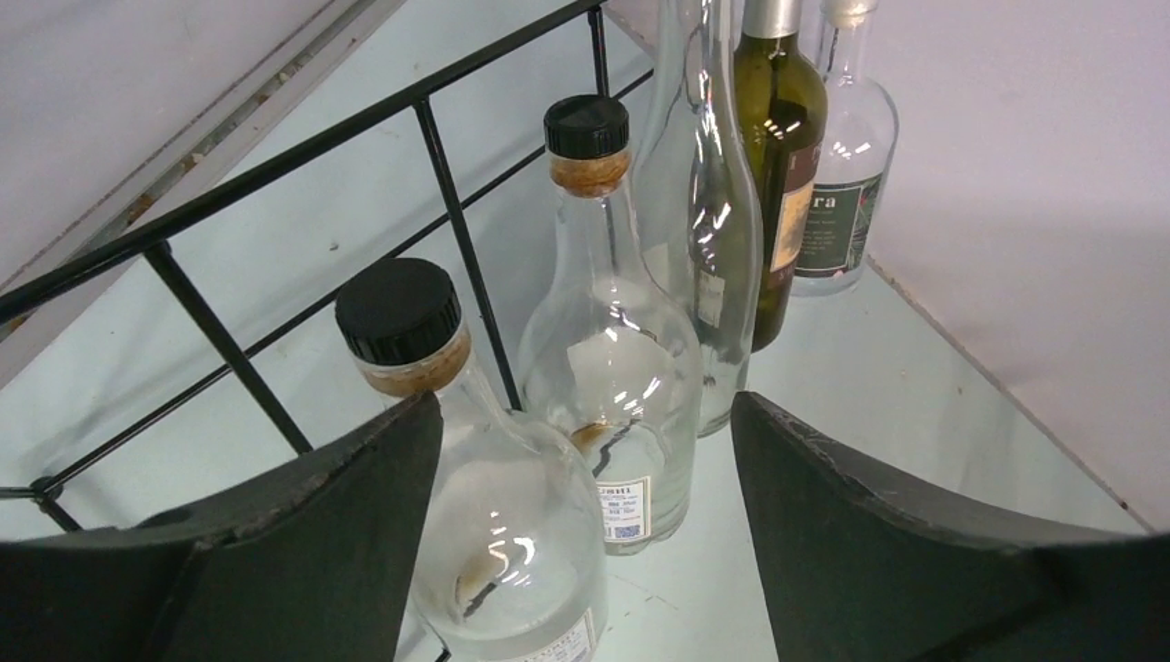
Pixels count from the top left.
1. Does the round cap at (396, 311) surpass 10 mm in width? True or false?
True
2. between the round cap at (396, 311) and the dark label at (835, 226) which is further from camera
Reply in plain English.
For the round cap at (396, 311) versus the dark label at (835, 226), the deeper object is the dark label.
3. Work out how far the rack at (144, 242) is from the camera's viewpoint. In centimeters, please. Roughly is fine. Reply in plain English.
The rack at (144, 242) sits 13 cm from the camera.
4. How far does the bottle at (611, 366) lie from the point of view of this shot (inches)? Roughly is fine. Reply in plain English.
Along the camera's viewing axis, the bottle at (611, 366) is 11 in out.
